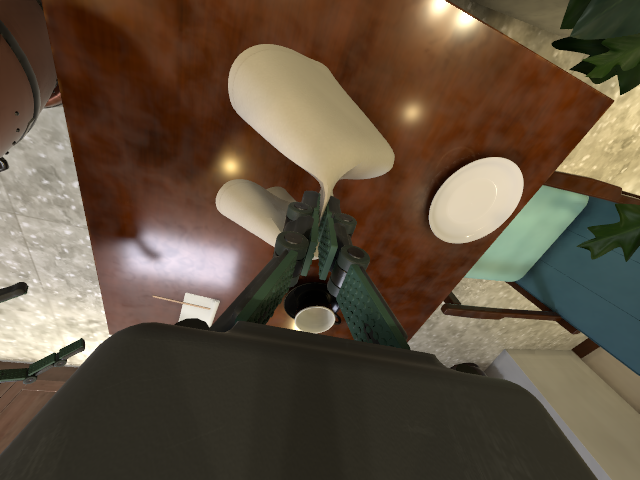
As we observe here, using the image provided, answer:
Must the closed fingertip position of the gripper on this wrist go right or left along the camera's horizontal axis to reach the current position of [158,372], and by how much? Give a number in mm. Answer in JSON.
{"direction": "left", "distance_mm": 24}

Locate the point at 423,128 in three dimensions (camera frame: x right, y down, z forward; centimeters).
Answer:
(19.0, -20.5, 41.9)

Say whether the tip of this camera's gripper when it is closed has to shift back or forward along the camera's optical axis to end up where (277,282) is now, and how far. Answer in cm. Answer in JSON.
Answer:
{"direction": "back", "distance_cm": 8.3}

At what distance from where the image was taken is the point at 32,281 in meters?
1.406

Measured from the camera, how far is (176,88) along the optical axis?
356 millimetres

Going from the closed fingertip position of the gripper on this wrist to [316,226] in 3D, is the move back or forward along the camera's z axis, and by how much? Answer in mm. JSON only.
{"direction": "back", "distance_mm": 40}

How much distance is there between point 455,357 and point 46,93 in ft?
10.068

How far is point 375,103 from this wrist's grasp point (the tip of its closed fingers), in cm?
32.4

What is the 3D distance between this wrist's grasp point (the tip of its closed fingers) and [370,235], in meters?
0.385

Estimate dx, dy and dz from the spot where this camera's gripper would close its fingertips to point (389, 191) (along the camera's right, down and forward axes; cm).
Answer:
(14.7, -8.5, 31.0)

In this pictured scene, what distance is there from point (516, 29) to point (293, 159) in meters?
1.413

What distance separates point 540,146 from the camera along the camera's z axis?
45.6cm

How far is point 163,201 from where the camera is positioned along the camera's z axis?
45.0 centimetres

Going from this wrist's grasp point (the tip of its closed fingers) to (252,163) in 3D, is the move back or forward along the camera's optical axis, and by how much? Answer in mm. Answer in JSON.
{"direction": "forward", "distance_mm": 257}

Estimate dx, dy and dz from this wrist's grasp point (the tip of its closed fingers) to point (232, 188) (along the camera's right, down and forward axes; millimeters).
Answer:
(-88, -36, 62)

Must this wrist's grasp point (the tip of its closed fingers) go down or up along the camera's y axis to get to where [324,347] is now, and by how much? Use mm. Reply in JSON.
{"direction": "down", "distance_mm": 41}

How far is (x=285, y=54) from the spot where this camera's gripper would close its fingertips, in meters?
0.154

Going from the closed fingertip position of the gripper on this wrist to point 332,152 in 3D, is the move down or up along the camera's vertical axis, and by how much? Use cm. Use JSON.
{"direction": "up", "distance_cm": 4.0}

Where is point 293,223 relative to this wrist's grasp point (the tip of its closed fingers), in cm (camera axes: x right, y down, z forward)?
(-1.5, 0.7, -3.2)

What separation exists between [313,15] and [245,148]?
8.54 inches
